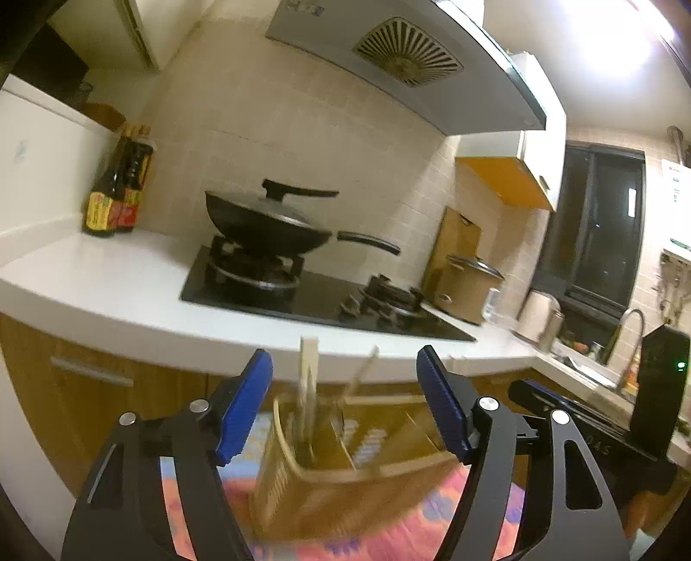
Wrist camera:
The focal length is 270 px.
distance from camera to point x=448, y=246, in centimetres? 118.0 cm
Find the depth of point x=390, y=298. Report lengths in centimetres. 76.4 cm
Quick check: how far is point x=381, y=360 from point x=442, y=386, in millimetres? 317 mm
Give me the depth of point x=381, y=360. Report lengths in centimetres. 40.0 cm
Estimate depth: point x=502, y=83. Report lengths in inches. 20.1 in
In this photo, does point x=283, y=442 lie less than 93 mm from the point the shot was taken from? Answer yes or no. no
